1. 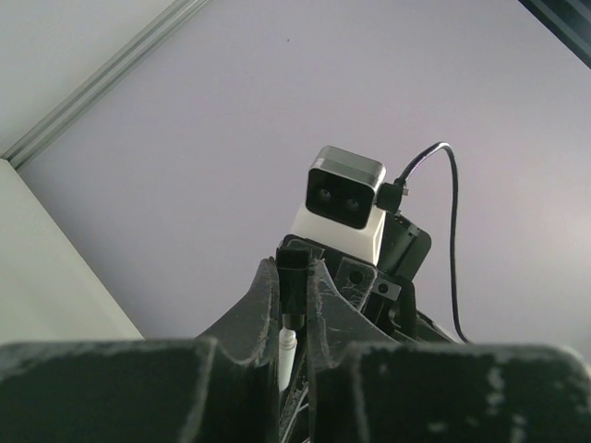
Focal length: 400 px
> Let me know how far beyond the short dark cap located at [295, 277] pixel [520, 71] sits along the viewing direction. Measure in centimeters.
59.6 cm.
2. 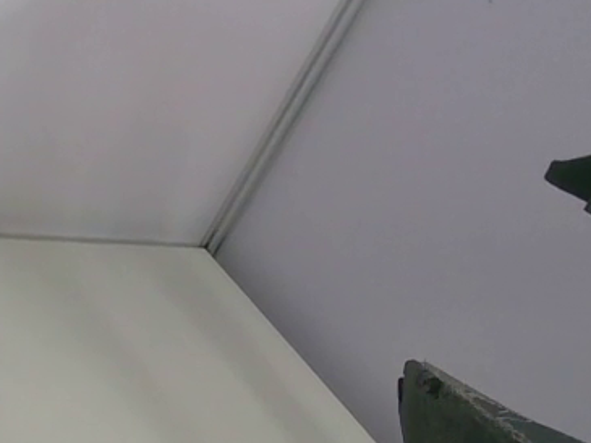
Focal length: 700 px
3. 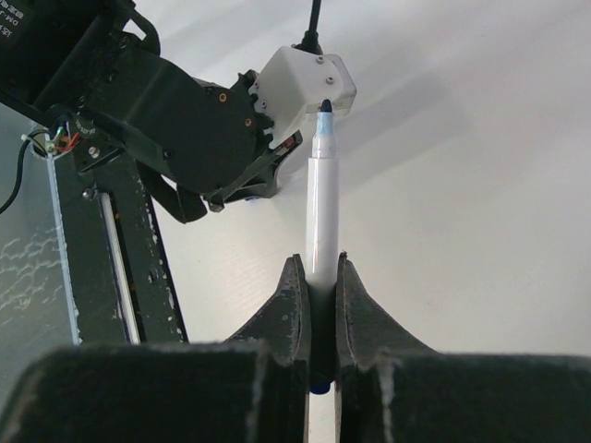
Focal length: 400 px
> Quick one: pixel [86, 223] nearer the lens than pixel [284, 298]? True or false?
False.
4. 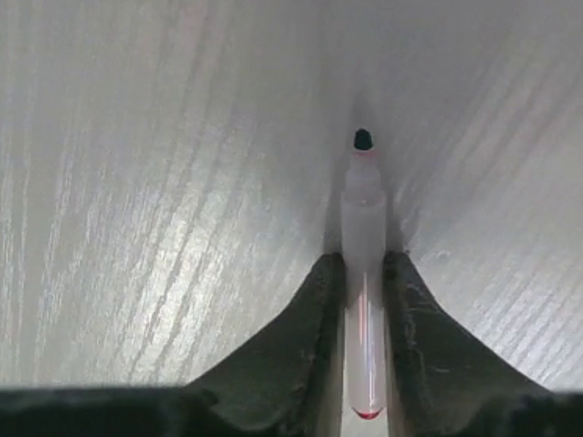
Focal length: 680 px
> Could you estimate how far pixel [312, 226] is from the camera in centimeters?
14.3 cm.
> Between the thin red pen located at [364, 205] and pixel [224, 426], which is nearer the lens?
Pixel [224, 426].
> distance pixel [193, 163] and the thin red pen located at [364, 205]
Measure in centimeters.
3.5 cm.
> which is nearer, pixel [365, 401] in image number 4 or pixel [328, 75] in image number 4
Pixel [328, 75] in image number 4.
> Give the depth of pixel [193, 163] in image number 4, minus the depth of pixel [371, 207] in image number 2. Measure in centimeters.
-94.6 cm.
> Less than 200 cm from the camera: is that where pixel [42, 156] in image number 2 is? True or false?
True.
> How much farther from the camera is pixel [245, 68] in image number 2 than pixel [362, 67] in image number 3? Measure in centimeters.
62.1 cm.
